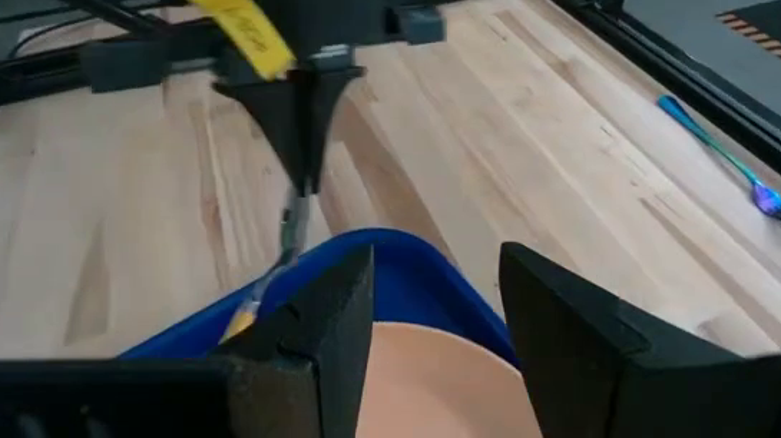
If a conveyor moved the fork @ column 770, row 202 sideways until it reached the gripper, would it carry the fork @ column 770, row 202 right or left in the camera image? left
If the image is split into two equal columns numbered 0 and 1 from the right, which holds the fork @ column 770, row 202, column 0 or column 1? column 0
